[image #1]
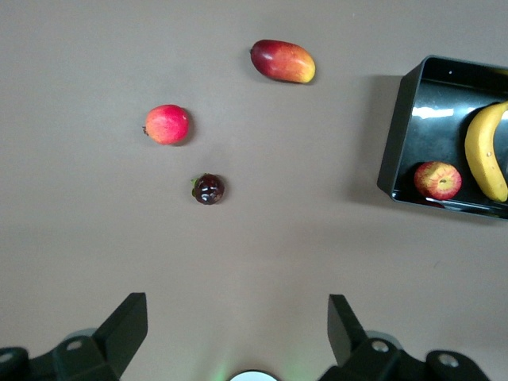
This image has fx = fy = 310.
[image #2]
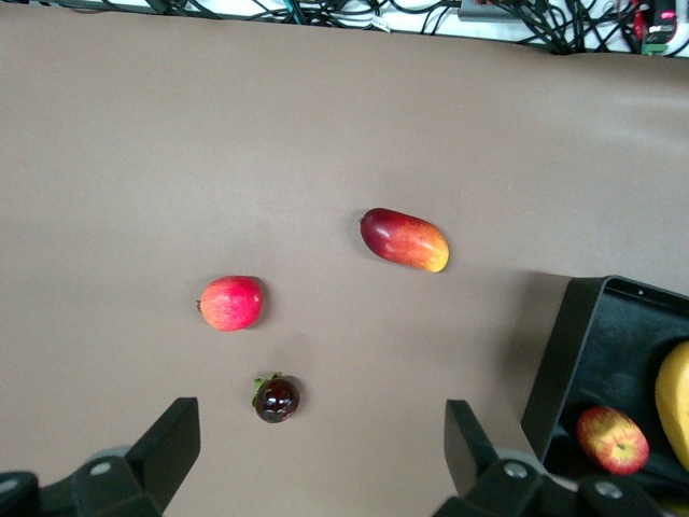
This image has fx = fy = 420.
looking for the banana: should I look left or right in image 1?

right

